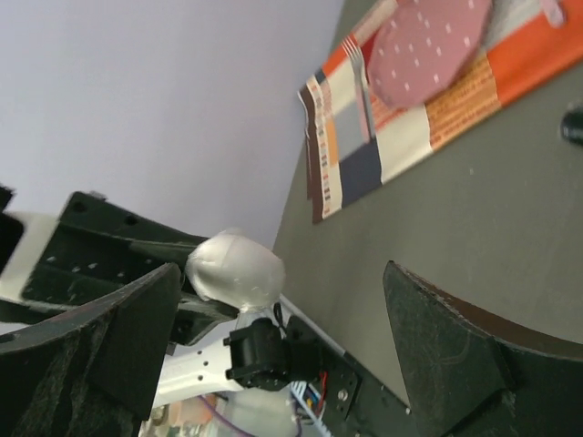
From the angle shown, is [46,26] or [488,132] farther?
[46,26]

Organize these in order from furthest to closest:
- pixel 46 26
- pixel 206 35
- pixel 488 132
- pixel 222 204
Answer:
pixel 222 204 > pixel 206 35 > pixel 46 26 > pixel 488 132

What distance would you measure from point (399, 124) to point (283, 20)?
1.269ft

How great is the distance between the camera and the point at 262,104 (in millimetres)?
754

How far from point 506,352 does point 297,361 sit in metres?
0.492

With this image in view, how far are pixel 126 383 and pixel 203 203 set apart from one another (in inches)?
26.32

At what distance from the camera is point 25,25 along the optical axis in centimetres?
54.8

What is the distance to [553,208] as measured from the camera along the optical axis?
0.331 metres

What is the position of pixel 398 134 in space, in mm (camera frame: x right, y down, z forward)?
(156, -127, 517)

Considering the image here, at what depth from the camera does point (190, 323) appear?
0.225m

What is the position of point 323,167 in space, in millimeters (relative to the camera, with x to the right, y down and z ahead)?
(61, -102, 670)

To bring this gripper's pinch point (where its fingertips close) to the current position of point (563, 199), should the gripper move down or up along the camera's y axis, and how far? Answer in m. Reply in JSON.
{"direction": "up", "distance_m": 0.040}

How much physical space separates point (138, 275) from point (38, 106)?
52.5 cm

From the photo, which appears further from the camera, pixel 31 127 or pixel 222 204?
pixel 222 204

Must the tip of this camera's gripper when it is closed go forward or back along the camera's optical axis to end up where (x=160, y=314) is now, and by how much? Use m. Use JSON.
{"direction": "back", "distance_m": 0.027}

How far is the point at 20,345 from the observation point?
0.065 meters

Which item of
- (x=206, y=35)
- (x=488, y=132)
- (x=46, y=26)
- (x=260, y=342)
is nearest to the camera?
(x=488, y=132)

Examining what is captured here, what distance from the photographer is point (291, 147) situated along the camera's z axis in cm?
80.9

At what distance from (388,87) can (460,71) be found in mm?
124

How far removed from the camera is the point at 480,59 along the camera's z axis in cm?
42.1

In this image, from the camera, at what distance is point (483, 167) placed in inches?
15.68

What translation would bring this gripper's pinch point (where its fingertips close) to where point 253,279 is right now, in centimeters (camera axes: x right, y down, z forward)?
(-1.3, 0.5, 0.7)

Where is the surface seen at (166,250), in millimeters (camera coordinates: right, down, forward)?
(-70, 16, 199)

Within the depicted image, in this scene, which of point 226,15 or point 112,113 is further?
point 226,15

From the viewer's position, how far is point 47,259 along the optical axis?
206 millimetres

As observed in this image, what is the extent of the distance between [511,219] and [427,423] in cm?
32.3

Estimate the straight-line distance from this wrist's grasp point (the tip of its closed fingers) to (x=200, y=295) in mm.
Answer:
48
